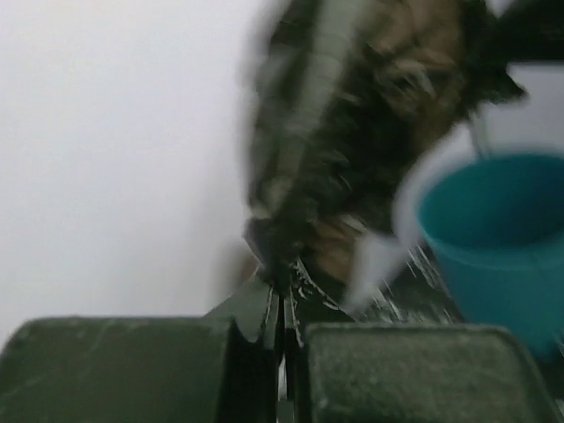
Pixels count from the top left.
Prompt: Is it more than 90 millimetres from the camera to pixel <562, 49>? Answer yes or no.
Response: yes

Prompt: Tell me which of pixel <523, 232> and pixel <110, 235> is more distant from the lens. Tell me briefly.
Response: Of pixel <523, 232> and pixel <110, 235>, the more remote from the camera is pixel <523, 232>.

Prompt: What's the straight distance from pixel <209, 30> over to pixel <562, 49> (mm)? Tell me briefly.
Response: The distance separating pixel <209, 30> and pixel <562, 49> is roughly 434 millimetres.

Prompt: Where along the depth axis is pixel <209, 30>, counting from the camera (mm)? Tell me briefly.
Response: Pixel <209, 30> is at a depth of 517 millimetres.

Prompt: How far is pixel <550, 305> from where the picture was taken (mm)? Tell me briefly.
Response: Along the camera's viewing axis, pixel <550, 305> is 505 millimetres out.

